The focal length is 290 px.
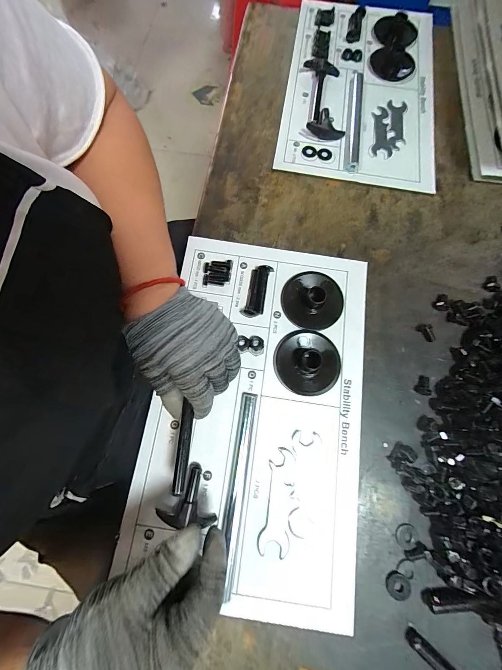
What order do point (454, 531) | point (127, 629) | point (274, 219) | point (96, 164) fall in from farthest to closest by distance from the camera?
point (274, 219) → point (454, 531) → point (96, 164) → point (127, 629)

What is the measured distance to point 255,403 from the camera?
1.078 feet

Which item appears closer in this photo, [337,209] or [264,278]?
[264,278]

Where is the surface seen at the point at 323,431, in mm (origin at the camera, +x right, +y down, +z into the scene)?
(77, 100, 323)

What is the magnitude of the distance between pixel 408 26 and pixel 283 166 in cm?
33.1

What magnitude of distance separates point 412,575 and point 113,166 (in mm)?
477

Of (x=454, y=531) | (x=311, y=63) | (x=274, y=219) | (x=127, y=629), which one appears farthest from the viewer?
(x=311, y=63)

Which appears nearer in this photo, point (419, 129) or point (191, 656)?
point (191, 656)

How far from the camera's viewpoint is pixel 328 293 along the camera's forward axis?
344mm

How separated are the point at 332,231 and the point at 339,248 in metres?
0.027

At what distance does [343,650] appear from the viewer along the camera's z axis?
0.286 m

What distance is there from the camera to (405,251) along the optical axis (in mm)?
372

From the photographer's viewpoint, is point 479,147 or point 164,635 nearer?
point 164,635

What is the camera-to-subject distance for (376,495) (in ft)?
1.036

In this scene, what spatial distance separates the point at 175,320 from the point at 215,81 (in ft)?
5.132

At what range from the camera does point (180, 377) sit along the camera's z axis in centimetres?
25.6

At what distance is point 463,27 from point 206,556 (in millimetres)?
768

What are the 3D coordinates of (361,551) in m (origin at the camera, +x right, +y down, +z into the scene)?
(0.107, 0.207, 0.306)

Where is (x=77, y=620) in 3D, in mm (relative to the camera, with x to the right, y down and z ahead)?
(-111, 180, 204)

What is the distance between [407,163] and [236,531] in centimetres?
49.4

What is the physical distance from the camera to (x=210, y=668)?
28.7 centimetres

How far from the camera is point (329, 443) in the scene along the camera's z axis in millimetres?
322

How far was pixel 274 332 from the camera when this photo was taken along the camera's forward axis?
1.126 feet
